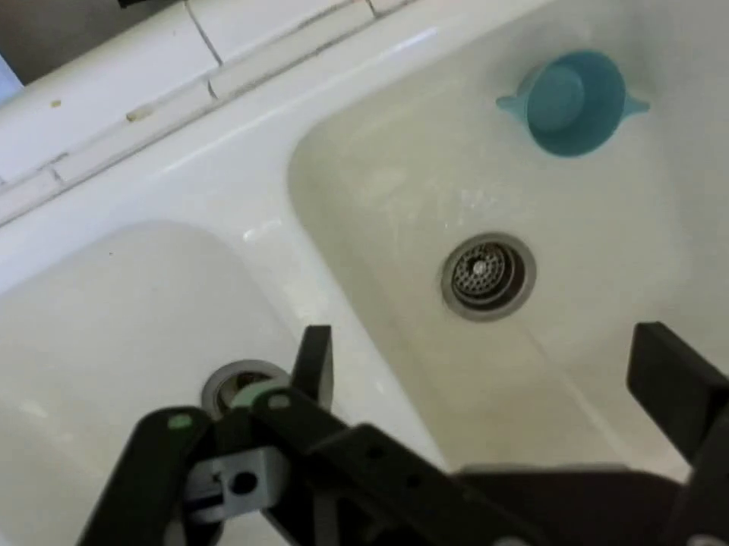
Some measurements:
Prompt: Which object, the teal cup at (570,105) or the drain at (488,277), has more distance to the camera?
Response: Of the teal cup at (570,105) and the drain at (488,277), the one sitting further away is the drain.

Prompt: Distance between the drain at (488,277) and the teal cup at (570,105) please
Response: Taking depth into account, the drain at (488,277) and the teal cup at (570,105) are 0.20 m apart.

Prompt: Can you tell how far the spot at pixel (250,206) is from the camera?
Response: The camera sees the spot at pixel (250,206) at a depth of 0.38 m.

